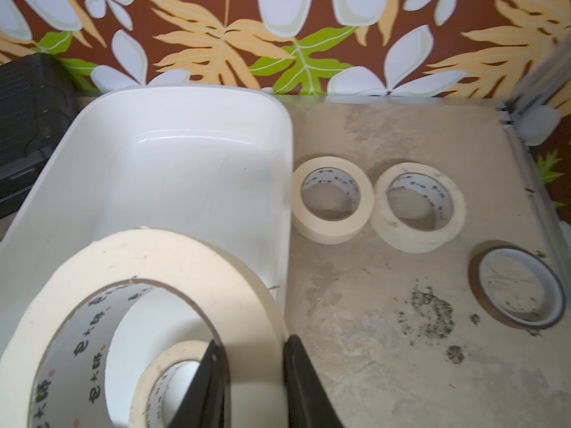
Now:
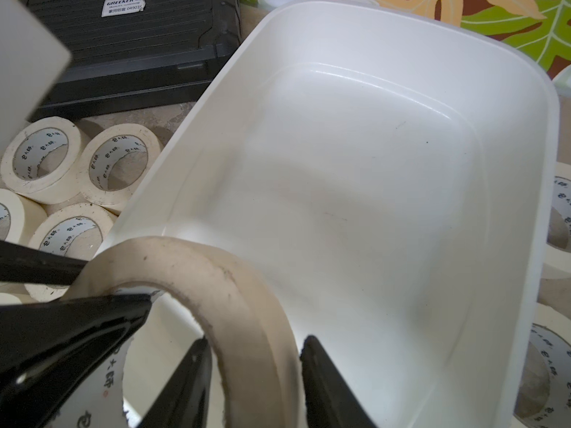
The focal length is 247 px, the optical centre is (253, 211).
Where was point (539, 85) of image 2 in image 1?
[280, 113]
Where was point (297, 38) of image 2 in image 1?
[119, 120]
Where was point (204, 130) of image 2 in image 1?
[40, 228]
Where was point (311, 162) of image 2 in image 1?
[158, 215]
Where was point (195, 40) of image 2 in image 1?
[22, 150]
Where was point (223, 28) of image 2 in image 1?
[46, 133]
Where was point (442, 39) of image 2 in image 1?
[219, 96]
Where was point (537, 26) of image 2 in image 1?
[295, 63]
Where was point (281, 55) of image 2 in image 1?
[112, 137]
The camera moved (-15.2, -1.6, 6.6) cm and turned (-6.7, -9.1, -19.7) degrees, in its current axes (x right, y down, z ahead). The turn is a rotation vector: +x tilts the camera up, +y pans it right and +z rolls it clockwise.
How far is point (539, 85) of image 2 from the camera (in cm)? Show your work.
Same point in image 1: (280, 113)
Lens distortion: small, but non-square pixels can throw off triangulation
Estimated depth ≈ 24.6 cm
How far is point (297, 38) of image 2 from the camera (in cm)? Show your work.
Same point in image 1: (119, 120)
Lens distortion: small, but non-square pixels can throw off triangulation
Estimated depth ≈ 34.7 cm
